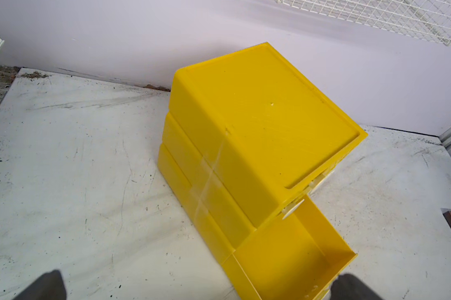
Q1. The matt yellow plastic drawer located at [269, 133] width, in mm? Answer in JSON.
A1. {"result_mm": 205}

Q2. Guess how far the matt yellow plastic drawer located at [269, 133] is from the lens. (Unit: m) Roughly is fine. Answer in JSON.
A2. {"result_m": 0.34}

